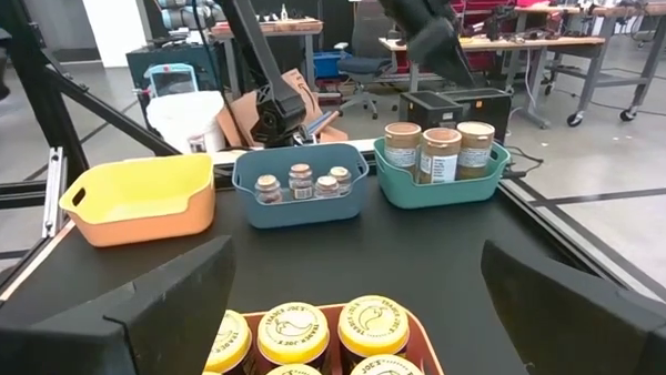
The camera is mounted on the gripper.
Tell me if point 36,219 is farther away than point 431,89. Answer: No.
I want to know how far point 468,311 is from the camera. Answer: About 0.40 m.
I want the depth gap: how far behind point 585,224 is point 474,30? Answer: About 1.42 m.
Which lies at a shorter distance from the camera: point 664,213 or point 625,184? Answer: Point 664,213.
